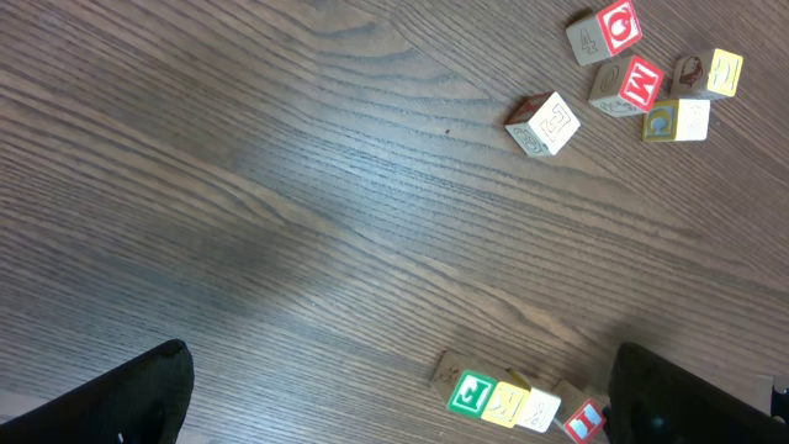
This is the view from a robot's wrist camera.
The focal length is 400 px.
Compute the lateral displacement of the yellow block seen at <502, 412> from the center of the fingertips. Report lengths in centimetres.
7.6 cm to the right
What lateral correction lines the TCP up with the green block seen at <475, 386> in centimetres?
5.5 cm to the right
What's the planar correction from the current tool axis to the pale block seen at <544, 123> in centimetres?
9.6 cm to the right, then 1.6 cm up
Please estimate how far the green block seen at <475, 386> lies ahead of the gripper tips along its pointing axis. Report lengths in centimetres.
About 12.4 cm
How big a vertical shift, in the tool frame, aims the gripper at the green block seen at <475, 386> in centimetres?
14.7 cm down
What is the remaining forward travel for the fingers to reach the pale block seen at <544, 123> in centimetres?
About 18.9 cm
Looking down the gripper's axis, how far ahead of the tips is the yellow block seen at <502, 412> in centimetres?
About 12.3 cm
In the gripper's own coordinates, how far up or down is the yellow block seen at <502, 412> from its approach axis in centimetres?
17.2 cm down
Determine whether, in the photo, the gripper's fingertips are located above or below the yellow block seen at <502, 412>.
Above
